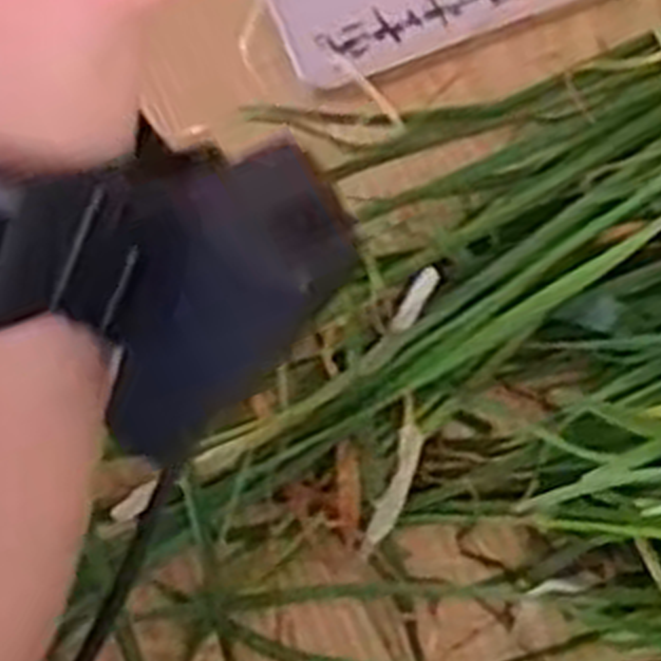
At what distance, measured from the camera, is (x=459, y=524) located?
0.397 metres

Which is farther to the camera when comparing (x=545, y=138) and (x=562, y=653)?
(x=545, y=138)

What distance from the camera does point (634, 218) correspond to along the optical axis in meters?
0.402

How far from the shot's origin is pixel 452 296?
0.408 m

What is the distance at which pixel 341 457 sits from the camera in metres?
0.401

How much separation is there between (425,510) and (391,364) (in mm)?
45

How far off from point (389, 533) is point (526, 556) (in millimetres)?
42

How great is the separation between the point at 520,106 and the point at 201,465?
0.157 meters

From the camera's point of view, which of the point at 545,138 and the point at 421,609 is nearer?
the point at 421,609

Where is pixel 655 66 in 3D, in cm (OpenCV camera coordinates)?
(10.7, -8.7, 43.0)

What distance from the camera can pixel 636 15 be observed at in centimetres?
44.9

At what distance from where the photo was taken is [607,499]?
381mm

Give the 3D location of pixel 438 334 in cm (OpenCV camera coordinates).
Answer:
(3.3, 0.1, 40.4)

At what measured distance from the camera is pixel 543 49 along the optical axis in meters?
0.450

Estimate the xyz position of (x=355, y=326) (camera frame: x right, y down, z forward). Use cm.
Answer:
(0.8, -0.1, 41.4)

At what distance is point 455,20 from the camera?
44.8 cm

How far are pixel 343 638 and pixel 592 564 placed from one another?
0.078 metres

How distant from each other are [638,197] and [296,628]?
0.550ft

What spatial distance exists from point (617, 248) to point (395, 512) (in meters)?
0.104

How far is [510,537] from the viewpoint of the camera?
0.397 meters
